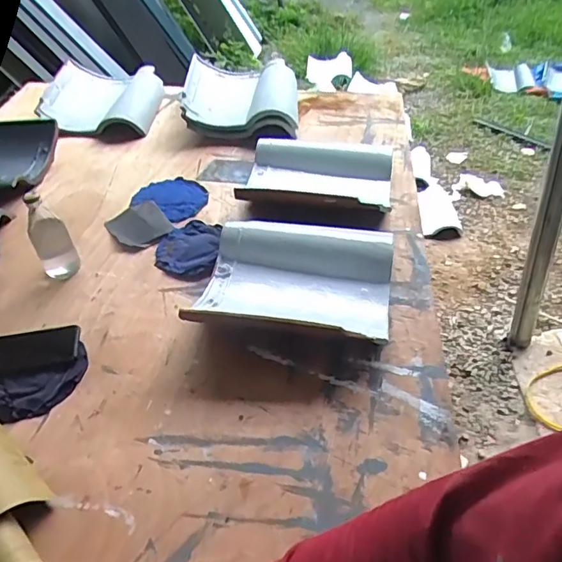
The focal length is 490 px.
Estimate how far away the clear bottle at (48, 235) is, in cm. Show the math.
Endpoints: (28, 191), (69, 278)
Real span ~ 17.9 cm
Apparent span = sqrt((69 - 28)**2 + (278 - 191)**2) = 96 px
Distance from the camera = focal length * real span / apparent span = 490 * 17.9 / 96 = 91.4 cm
